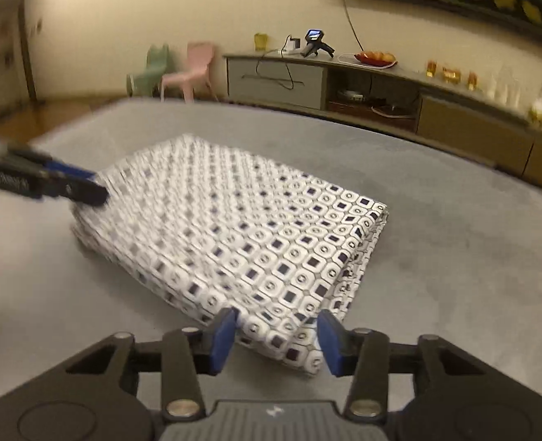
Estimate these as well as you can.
1. Along the viewing direction, how far away is the surface at x=285, y=5 in meters?
1.58 metres
2. Is the surface at x=523, y=230 less than 0.13 metres away from where the picture was taken?
Nope
3. Which of the two, the surface at x=173, y=133 or the surface at x=410, y=32, is further from the camera?
The surface at x=410, y=32
